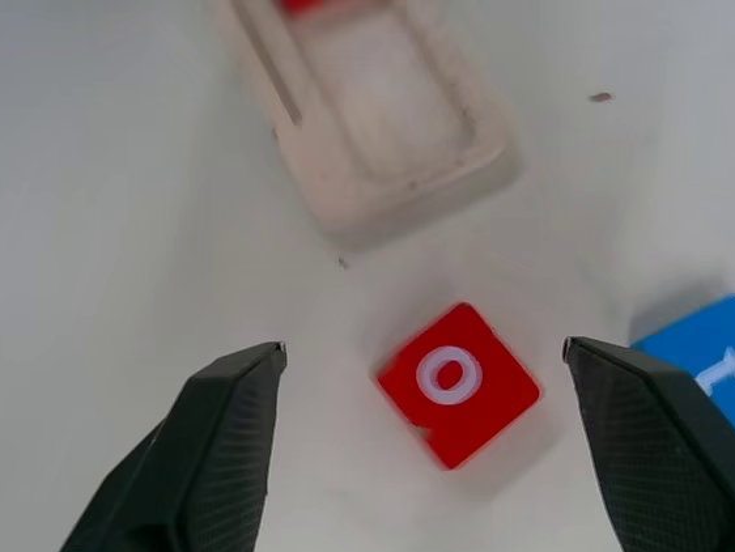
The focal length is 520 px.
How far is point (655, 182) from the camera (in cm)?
17.4
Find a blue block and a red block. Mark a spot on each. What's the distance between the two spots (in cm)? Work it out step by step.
Blue block: pixel (718, 343), depth ≈ 14.5 cm
Red block: pixel (454, 379), depth ≈ 14.5 cm
Offset across the image ≈ 7.6 cm
Depth offset = 14.5 − 14.5 = 0.0 cm
Straight-line distance = √(offset across the image² + depth offset²) = √(7.6² + 0.0²) = 7.6 cm
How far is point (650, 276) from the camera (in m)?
0.165
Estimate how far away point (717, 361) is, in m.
0.143
